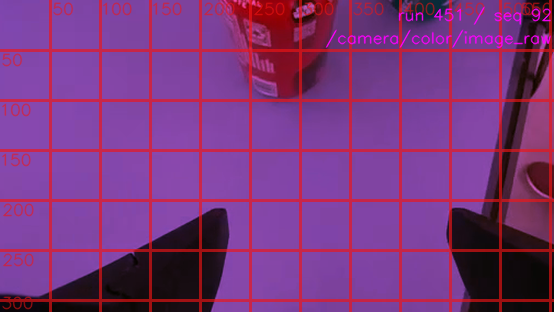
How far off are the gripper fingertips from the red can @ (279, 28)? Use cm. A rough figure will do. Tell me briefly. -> From the fingertips, the distance to the red can @ (279, 28) comes to 11cm.
